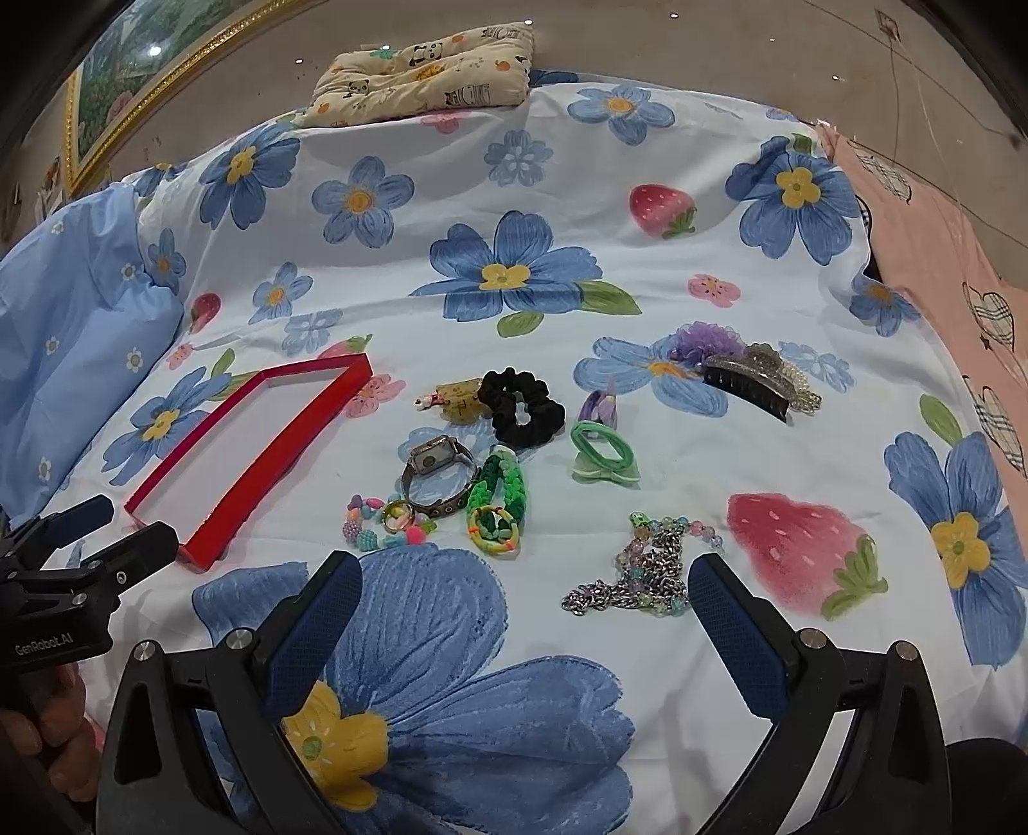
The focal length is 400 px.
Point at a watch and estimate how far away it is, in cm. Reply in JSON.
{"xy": [444, 450], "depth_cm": 29.6}
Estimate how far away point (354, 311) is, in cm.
53.5
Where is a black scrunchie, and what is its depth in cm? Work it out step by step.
Position in the image: (498, 390)
Opposite edges: (492, 419), (547, 393)
Size in the image = √((547 - 492)² + (419 - 393)²) = 61 px
Actual size ≈ 5.0 cm
Depth = focal length · actual size / size in the image = 400 · 5.0 / 61 = 32.8 cm
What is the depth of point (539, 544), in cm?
22.5
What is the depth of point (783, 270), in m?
0.48
